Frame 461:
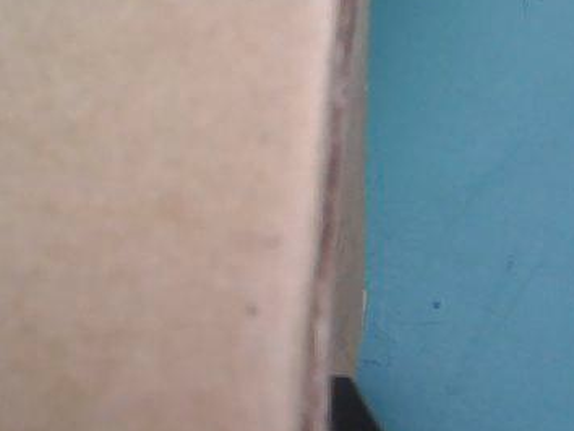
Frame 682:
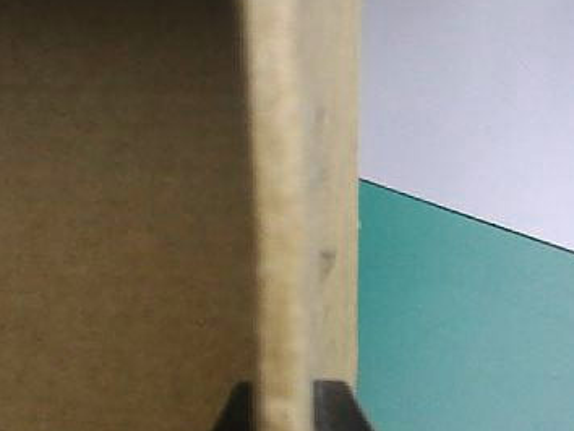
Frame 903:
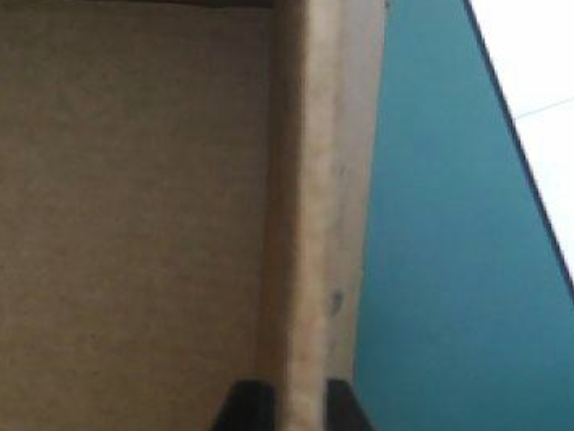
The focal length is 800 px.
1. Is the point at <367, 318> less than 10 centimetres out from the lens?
No.
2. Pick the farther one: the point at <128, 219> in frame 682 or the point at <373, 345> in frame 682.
The point at <373, 345> in frame 682.
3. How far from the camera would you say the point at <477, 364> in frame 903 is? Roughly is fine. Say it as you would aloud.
Twenty-five centimetres.
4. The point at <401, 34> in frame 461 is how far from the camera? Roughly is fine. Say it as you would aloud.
Thirty-two centimetres.
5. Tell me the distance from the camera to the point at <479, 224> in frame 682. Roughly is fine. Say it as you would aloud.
Fifty-six centimetres.
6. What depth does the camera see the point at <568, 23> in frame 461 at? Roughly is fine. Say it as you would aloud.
Thirty-two centimetres.
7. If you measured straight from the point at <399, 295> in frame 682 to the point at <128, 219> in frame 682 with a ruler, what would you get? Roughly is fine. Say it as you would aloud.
Thirty-five centimetres.
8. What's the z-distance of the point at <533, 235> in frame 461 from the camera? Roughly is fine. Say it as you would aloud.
Twenty-nine centimetres.
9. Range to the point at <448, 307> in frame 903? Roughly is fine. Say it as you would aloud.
Twenty-five centimetres.
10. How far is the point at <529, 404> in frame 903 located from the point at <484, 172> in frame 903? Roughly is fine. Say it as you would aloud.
Seven centimetres.
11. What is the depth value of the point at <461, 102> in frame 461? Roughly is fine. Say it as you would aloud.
Thirty-one centimetres.
